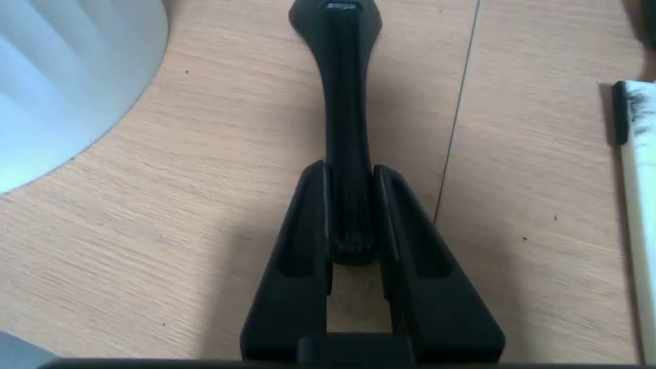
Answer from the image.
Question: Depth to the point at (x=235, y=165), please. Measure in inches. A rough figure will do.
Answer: Close to 6 in.

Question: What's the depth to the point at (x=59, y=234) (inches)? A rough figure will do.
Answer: The depth is 6 in.

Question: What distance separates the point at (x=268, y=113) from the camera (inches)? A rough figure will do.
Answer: 7 in from the camera.

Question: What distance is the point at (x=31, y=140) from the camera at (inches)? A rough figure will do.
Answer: Estimated at 6 in.

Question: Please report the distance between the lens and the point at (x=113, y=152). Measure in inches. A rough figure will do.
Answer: That's 7 in.

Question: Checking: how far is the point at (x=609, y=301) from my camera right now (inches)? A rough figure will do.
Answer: I'd say 5 in.

